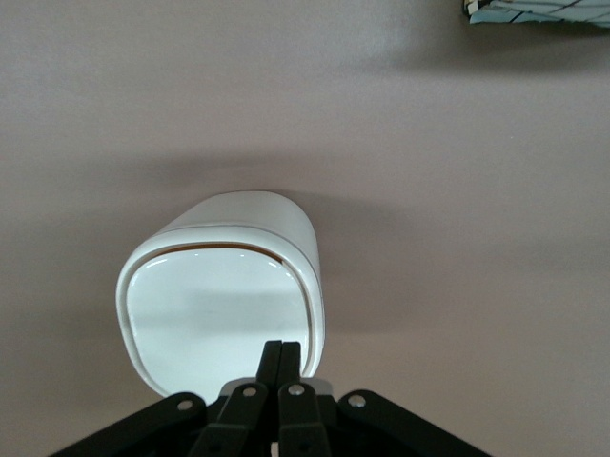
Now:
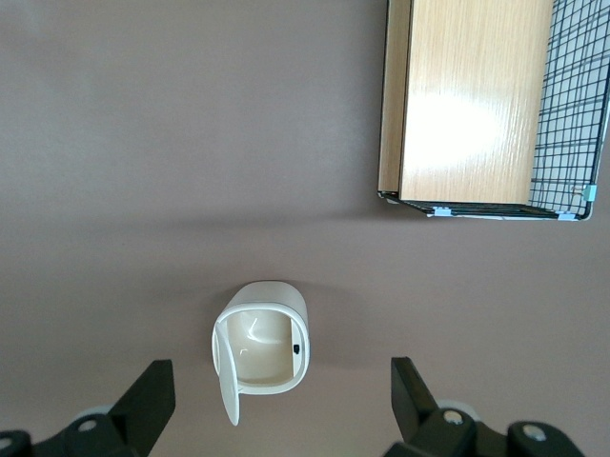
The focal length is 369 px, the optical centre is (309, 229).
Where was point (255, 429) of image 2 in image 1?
hidden
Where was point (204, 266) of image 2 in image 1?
[127, 165]
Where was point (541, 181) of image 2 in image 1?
out of view
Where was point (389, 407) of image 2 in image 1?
[446, 397]
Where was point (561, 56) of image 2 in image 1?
out of view
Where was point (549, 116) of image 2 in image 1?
out of view
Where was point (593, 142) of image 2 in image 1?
out of view
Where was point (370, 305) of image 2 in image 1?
[429, 236]
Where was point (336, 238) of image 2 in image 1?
[374, 109]
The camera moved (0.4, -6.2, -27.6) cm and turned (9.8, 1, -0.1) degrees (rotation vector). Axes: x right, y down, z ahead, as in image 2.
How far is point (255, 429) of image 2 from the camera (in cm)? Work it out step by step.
Match in image 1: hidden, so can't triangulate
Depth: about 65.7 cm
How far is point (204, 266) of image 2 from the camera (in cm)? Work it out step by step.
Match in image 1: (127, 165)
Lens distortion: small
Corrected for the turn = (127, 165) rotated by (-9.8, -1, 0.1) degrees = (122, 228)
Parallax in x = 122 - 204 = -82 px
Pixels from centre = 122 - 309 = -187 px
Depth = (focal length * move right - pixels from centre * move ahead) / parallax = (369 * 0.4 - (-187) * (-27.6)) / (-82) = (147.6 - 5161.2) / (-82) = -5013.6 / (-82) = 61.1 cm
